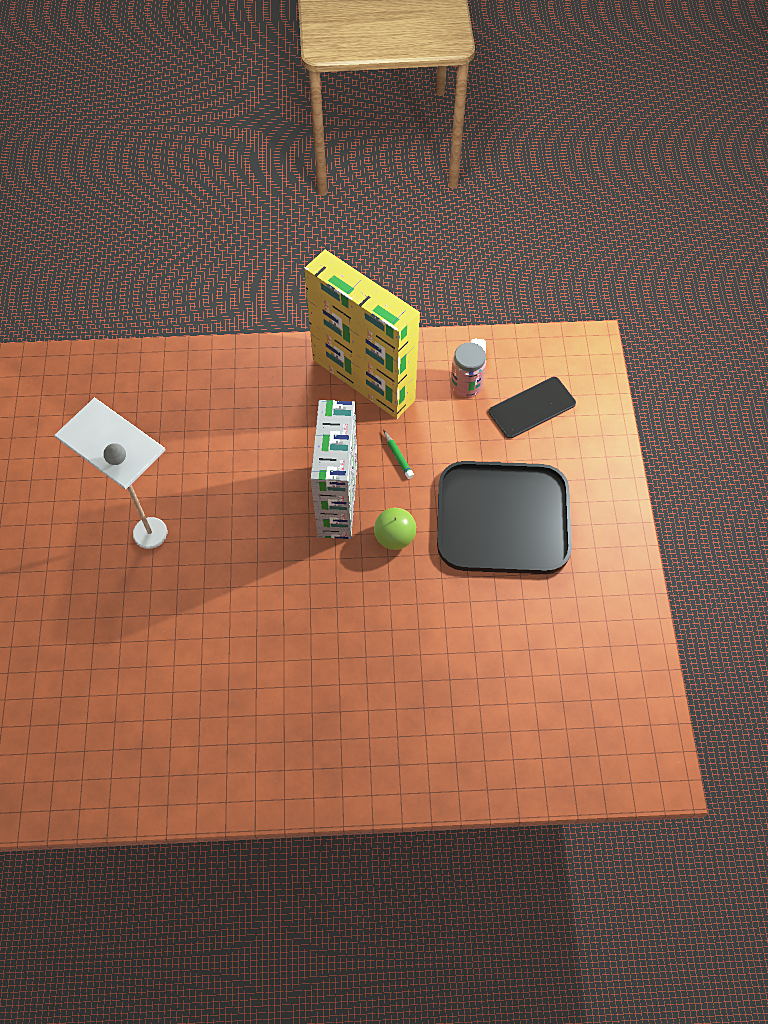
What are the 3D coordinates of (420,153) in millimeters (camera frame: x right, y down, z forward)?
(108, -1062, 3114)

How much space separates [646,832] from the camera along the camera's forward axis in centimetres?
222.7

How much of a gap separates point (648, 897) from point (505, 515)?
35.64 inches

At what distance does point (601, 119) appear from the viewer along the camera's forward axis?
317.9cm

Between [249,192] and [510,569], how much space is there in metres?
1.71

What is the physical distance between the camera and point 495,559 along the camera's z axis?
6.005ft

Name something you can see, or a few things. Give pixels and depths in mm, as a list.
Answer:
- jar [468, 369]: 1902 mm

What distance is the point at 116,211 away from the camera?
3.01 metres

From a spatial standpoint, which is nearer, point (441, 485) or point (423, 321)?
point (441, 485)

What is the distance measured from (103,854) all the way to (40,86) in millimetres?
2324

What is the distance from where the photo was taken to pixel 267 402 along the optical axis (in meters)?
1.98

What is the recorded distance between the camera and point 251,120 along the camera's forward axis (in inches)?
124.95

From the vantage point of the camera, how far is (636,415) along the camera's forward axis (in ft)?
8.86

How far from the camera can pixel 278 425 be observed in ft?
6.42

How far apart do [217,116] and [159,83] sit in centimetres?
23.6

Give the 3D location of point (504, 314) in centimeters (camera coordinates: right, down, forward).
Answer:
(32.6, -53.4, 284.6)

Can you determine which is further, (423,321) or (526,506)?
(423,321)

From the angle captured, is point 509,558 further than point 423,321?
No
